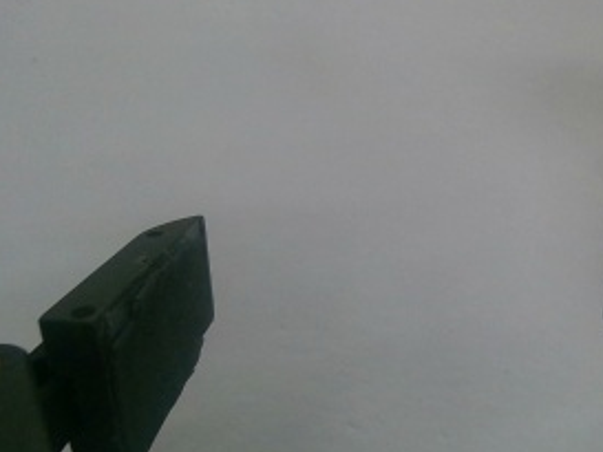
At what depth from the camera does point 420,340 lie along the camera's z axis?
6.04 inches

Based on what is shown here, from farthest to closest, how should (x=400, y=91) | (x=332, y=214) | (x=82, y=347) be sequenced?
1. (x=400, y=91)
2. (x=332, y=214)
3. (x=82, y=347)

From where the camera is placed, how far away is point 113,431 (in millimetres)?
67

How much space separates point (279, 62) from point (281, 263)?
4.97 inches

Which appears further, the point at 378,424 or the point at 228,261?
the point at 228,261

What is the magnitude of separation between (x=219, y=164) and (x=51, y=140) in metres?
0.064

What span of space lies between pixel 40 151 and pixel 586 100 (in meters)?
0.275

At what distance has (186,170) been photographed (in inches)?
7.64

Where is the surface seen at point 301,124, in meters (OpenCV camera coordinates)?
(0.001, -0.046, 0.220)

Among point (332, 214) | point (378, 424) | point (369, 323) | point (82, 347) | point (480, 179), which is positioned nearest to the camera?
point (82, 347)

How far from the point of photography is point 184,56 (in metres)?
0.244

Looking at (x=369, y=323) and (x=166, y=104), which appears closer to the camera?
(x=369, y=323)

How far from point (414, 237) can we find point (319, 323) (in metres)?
0.054

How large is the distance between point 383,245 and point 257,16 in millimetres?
169

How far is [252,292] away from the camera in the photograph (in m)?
0.161

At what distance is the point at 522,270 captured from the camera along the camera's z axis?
17.6cm

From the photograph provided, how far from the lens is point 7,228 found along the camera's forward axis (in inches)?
6.67

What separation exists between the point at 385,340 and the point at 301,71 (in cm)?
15.1

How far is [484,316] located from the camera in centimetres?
16.1

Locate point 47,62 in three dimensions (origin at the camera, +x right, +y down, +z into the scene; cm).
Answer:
(-11.2, -7.3, 23.0)

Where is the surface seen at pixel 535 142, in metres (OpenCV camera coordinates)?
(0.118, -0.043, 0.230)

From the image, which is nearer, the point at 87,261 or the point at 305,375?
the point at 305,375

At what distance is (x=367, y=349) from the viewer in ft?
0.493
